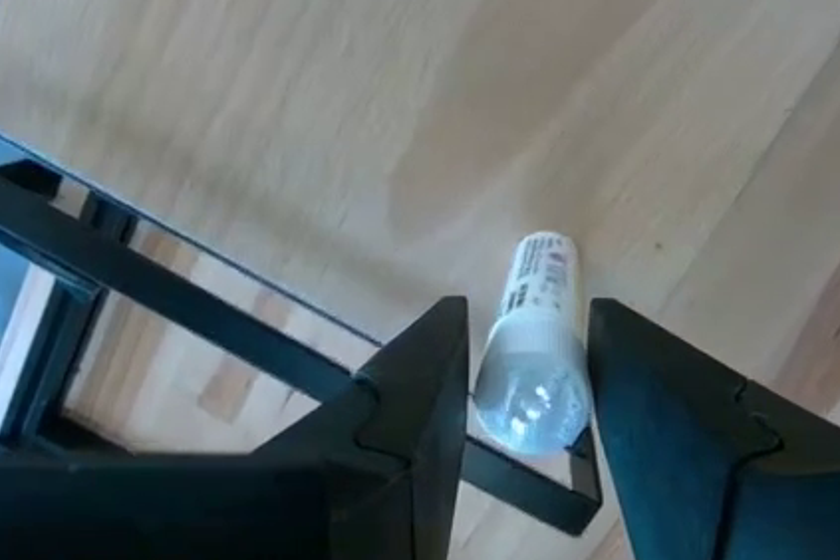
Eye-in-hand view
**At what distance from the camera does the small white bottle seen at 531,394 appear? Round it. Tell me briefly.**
The camera is 4 inches from the small white bottle seen at 531,394.

